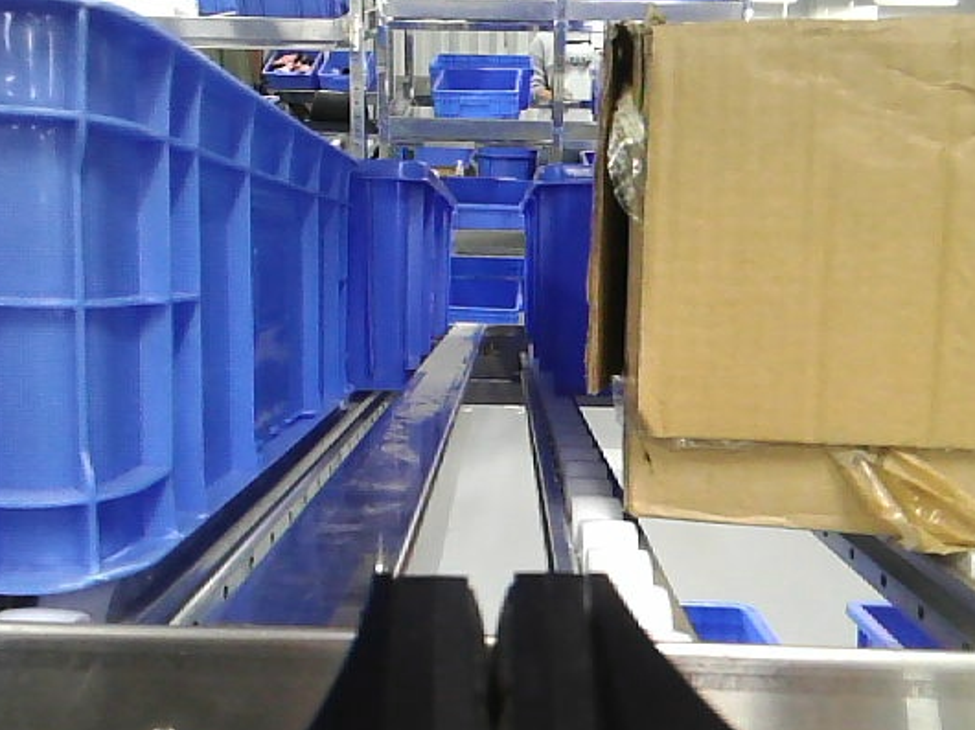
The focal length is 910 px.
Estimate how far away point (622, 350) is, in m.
0.39
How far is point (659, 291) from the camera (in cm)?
33.9
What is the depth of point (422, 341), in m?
0.73
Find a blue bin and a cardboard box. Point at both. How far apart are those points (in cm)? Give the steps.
Blue bin: pixel (556, 206), depth ≈ 65.4 cm
Cardboard box: pixel (834, 304), depth ≈ 33.2 cm
Gap in the image plane ≈ 12.8 cm
Depth gap = 65.4 - 33.2 = 32.2 cm
Total distance = sqrt(gap in the image plane^2 + depth gap^2) = sqrt(12.8^2 + 32.2^2) = 34.7 cm
